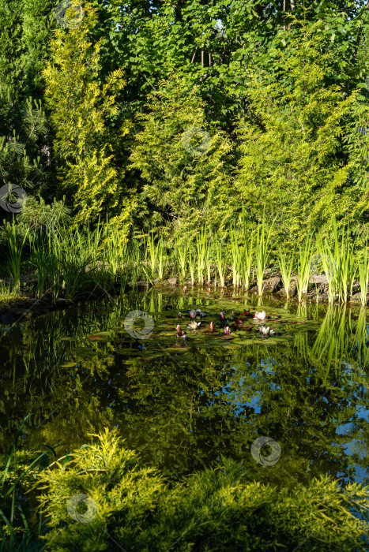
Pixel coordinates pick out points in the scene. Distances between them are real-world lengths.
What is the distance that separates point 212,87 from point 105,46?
243 cm

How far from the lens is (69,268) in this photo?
4930mm

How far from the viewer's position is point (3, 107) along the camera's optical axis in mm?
7219

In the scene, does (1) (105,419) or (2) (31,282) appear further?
(2) (31,282)

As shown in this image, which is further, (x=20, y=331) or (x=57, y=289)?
(x=57, y=289)

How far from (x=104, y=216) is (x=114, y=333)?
205 inches

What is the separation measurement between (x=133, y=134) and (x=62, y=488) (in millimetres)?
8274

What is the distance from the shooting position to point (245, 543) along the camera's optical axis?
105 cm

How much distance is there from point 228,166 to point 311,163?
2622 millimetres

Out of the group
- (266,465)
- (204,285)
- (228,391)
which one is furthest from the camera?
(204,285)

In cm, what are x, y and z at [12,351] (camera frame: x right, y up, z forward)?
(-129, -56, 316)

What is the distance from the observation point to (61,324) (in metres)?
4.04

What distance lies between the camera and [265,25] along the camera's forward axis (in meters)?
7.91

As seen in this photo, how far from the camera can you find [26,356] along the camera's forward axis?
301 centimetres

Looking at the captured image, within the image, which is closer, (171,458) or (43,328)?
(171,458)

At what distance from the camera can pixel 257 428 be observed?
6.37ft

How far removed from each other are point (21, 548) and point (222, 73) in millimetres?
8635

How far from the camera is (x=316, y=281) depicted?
6.09 m

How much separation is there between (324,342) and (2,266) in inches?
213

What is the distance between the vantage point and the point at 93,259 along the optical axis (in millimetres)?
5348

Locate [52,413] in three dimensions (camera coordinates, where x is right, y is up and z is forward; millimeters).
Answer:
(-654, -684, 2092)

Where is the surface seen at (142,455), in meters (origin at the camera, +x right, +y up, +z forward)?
(-0.17, -0.73, 1.71)

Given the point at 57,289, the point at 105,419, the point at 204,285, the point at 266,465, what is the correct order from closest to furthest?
the point at 266,465
the point at 105,419
the point at 57,289
the point at 204,285
